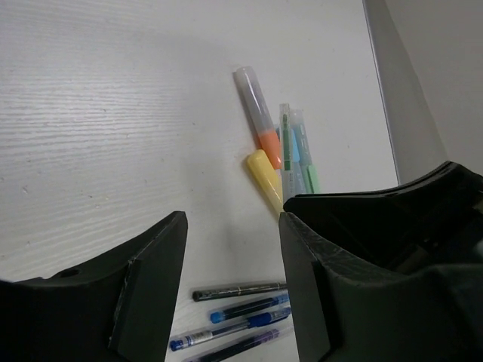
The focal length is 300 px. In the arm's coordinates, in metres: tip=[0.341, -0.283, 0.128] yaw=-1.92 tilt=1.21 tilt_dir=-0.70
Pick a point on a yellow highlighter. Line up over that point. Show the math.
Yellow highlighter: at (259, 164)
Going straight down, the gripper lands at: (139, 226)
Offset right in the picture ≈ 0.116 m
Offset up in the picture ≈ 0.067 m
Picture right, in the arm's axes = (cos(yaw), sin(yaw)) = (cos(-1.92), sin(-1.92)) = (-0.342, -0.940)
Picture up, in the arm's axes = (-sin(yaw), cos(yaw)) = (0.940, -0.342)
Move = offset right * picture right + offset up * picture up = 0.116 * (-0.342, -0.940) + 0.067 * (0.940, -0.342) = (0.023, -0.132) m
Goal = tip + move = (0.341, -0.283) + (0.023, -0.132) = (0.364, -0.415) m
Length of the move = sqrt(0.023^2 + (-0.132)^2) = 0.134 m
Already lined up (within 0.02 m)? 0.134 >= 0.02, so no
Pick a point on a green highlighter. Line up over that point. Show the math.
Green highlighter: at (309, 173)
Going straight down, the gripper lands at: (139, 226)
Offset right in the picture ≈ 0.206 m
Offset up in the picture ≈ 0.070 m
Picture right, in the arm's axes = (cos(yaw), sin(yaw)) = (cos(-1.92), sin(-1.92)) = (-0.342, -0.940)
Picture up, in the arm's axes = (-sin(yaw), cos(yaw)) = (0.940, -0.342)
Move = offset right * picture right + offset up * picture up = 0.206 * (-0.342, -0.940) + 0.070 * (0.940, -0.342) = (-0.005, -0.218) m
Goal = tip + move = (0.341, -0.283) + (-0.005, -0.218) = (0.336, -0.501) m
Length of the move = sqrt((-0.005)^2 + (-0.218)^2) = 0.218 m
Already lined up (within 0.02 m)? 0.218 >= 0.02, so no
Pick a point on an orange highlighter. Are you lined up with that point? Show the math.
Orange highlighter: at (245, 77)
Going straight down, the gripper lands at: (139, 226)
Offset right in the picture ≈ 0.101 m
Offset up in the picture ≈ 0.161 m
Picture right, in the arm's axes = (cos(yaw), sin(yaw)) = (cos(-1.92), sin(-1.92)) = (-0.342, -0.940)
Picture up, in the arm's axes = (-sin(yaw), cos(yaw)) = (0.940, -0.342)
Move = offset right * picture right + offset up * picture up = 0.101 * (-0.342, -0.940) + 0.161 * (0.940, -0.342) = (0.117, -0.150) m
Goal = tip + move = (0.341, -0.283) + (0.117, -0.150) = (0.458, -0.433) m
Length of the move = sqrt(0.117^2 + (-0.150)^2) = 0.190 m
Lined up (within 0.02 m)? 0.190 >= 0.02, so no
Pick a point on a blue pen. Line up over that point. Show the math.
Blue pen: at (262, 320)
Going straight down, the gripper lands at: (139, 226)
Offset right in the picture ≈ 0.134 m
Offset up in the picture ≈ -0.094 m
Picture right, in the arm's axes = (cos(yaw), sin(yaw)) = (cos(-1.92), sin(-1.92)) = (-0.342, -0.940)
Picture up, in the arm's axes = (-sin(yaw), cos(yaw)) = (0.940, -0.342)
Move = offset right * picture right + offset up * picture up = 0.134 * (-0.342, -0.940) + (-0.094) * (0.940, -0.342) = (-0.134, -0.094) m
Goal = tip + move = (0.341, -0.283) + (-0.134, -0.094) = (0.207, -0.377) m
Length of the move = sqrt((-0.134)^2 + (-0.094)^2) = 0.164 m
Already lined up (within 0.02 m)? 0.164 >= 0.02, so no
